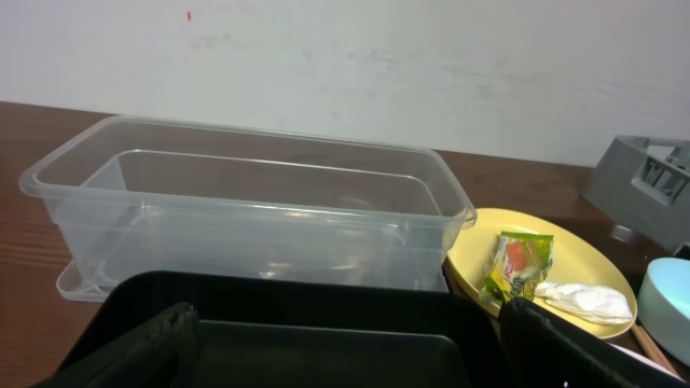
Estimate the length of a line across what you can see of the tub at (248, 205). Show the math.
Actual size ≈ 30.0 cm
Edges: (47, 210), (466, 197)
Size in the image = √((466 - 47)² + (210 - 197)²) = 419 px
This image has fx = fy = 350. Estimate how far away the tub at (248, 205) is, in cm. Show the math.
Distance = focal length · actual size / size in the image = 350 · 30.0 / 419 = 25.1 cm
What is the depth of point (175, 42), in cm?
51.5
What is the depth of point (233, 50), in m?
0.52
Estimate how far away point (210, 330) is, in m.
0.26
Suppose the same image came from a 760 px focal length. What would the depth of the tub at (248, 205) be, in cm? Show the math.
Distance = focal length · actual size / size in the image = 760 · 30.0 / 419 = 54.4 cm
